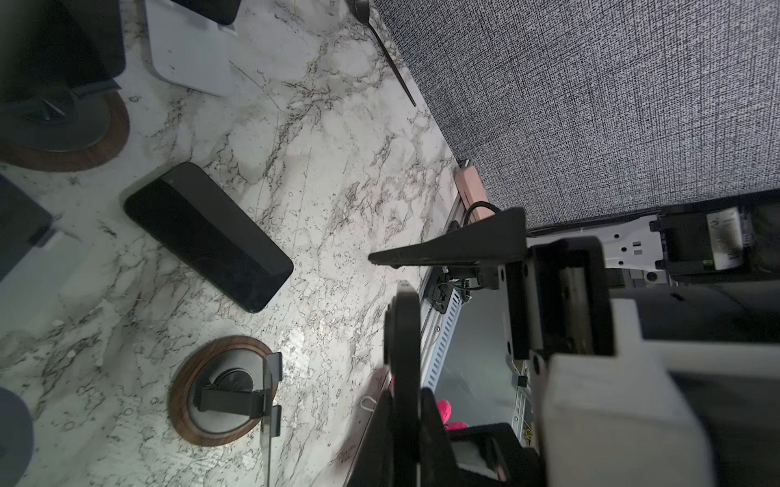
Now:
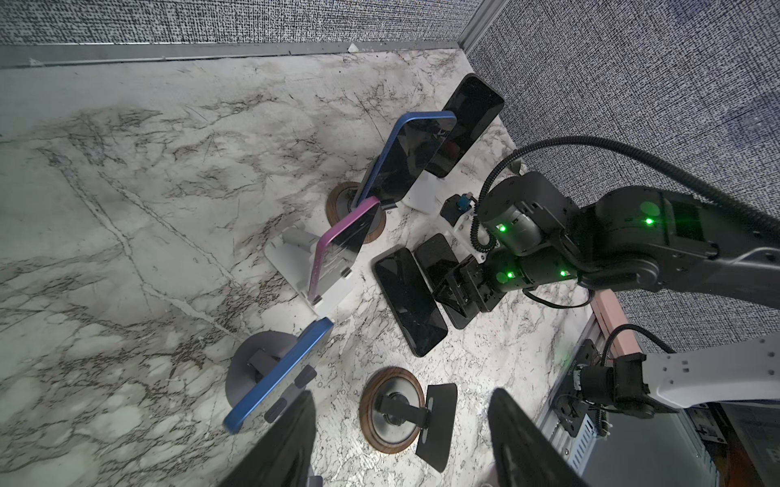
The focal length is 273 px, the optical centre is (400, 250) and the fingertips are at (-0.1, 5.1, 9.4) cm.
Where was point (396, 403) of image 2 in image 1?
[222, 394]
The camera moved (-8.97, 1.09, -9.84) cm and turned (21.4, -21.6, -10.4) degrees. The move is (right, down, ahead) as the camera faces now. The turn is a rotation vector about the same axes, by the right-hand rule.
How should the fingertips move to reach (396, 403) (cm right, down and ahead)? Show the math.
In image 1: (222, 394)
Lens distortion: small
With the camera's turn undone = (222, 394) rotated by (-21.4, 21.6, 10.4) degrees = (285, 481)
Parallax in x = 285 - 396 = -111 px
Pixels from centre = 285 - 400 = -115 px
Depth = (focal length · move right - pixels from centre · move ahead) / parallax = (273 · (-8.97) - (-115) · (-9.84)) / (-111) = (-2448.81 - 1131.6) / (-111) = -3580.41 / (-111) = 32.3 cm
Right of the camera ≈ -0.5 cm
Down from the camera ≈ 17.0 cm
From the fingertips = (right, down, depth) - fingertips = (-0.5, 17.0, 32.3) - (-0.1, 5.1, 9.4) = (-0.4, 11.9, 22.9) cm
Between the fingers? no
